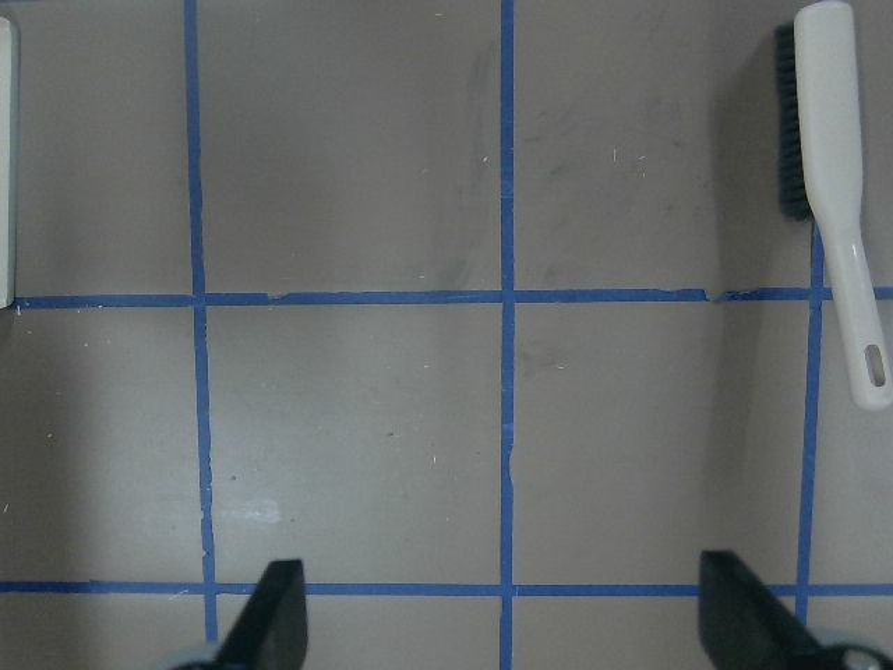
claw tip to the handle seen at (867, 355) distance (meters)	0.369
